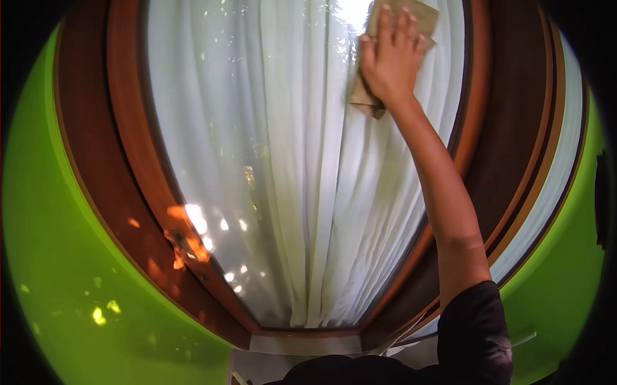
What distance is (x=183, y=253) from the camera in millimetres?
541

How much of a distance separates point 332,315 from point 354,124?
1.034 metres

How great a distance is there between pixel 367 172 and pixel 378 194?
0.075 metres

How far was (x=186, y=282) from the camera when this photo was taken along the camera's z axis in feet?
1.841

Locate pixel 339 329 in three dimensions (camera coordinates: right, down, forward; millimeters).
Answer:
(211, 860, 1102)

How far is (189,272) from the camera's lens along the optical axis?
0.589m

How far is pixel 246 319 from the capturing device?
937 mm

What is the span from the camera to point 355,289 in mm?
769

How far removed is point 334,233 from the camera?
514mm

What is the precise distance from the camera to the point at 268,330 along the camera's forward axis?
3.766 ft

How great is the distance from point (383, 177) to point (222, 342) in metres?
1.398

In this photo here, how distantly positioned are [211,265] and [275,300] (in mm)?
494

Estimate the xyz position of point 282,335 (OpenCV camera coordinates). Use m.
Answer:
(-0.175, 0.971, 1.167)

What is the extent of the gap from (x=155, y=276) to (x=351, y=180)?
608 millimetres

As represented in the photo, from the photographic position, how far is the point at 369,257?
1.933ft

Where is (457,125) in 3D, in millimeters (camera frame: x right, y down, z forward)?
(307, -153, 298)

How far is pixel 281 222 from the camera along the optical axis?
0.501 meters
